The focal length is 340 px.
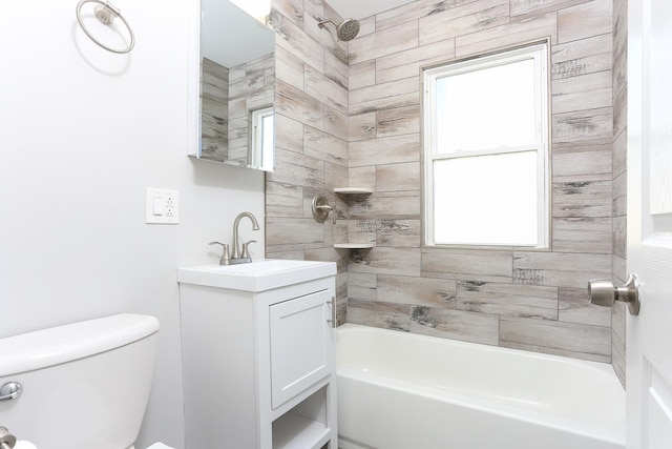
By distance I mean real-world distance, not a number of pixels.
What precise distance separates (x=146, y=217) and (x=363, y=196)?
5.06ft

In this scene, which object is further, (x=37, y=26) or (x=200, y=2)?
(x=200, y=2)

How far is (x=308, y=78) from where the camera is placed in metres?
2.14

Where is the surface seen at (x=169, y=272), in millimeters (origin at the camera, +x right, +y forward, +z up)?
(-652, 1328, -189)

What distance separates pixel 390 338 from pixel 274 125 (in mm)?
1557

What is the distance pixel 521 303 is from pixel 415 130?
125 cm

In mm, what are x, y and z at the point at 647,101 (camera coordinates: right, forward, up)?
(530, 578, 209)

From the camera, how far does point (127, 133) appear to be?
119 cm

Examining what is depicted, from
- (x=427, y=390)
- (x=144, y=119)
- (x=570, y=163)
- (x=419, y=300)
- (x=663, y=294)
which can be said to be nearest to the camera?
(x=663, y=294)

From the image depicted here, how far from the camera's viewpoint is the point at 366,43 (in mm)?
2465

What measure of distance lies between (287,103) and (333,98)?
522 mm

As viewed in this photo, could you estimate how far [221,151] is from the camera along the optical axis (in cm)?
147

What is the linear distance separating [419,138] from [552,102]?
0.76 meters

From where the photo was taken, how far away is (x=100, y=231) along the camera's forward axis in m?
1.12

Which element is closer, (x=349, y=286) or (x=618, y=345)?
(x=618, y=345)

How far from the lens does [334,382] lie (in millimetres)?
1517

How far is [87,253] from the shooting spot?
108 centimetres

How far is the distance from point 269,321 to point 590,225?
1716 millimetres

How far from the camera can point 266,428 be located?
1155mm

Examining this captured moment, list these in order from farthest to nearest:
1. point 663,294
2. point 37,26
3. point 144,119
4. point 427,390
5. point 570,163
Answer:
point 570,163, point 427,390, point 144,119, point 37,26, point 663,294

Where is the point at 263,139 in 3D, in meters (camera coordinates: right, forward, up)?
(-0.37, 1.72, 0.43)

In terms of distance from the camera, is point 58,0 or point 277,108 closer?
point 58,0

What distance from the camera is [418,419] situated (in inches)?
58.5
